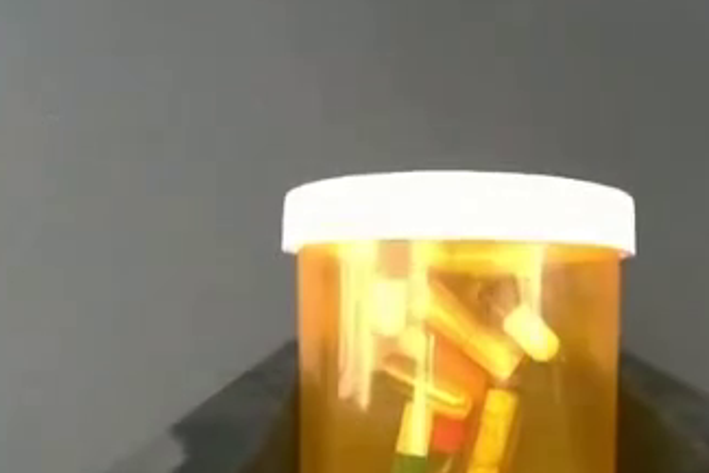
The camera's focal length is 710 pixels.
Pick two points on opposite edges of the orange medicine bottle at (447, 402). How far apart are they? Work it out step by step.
True size ≈ 3.8 cm
Edges: (299, 402), (616, 402)
Size in the image = 616 - 299 = 317 px
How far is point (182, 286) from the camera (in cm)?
15.1
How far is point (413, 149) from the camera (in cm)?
14.9
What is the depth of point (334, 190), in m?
0.084
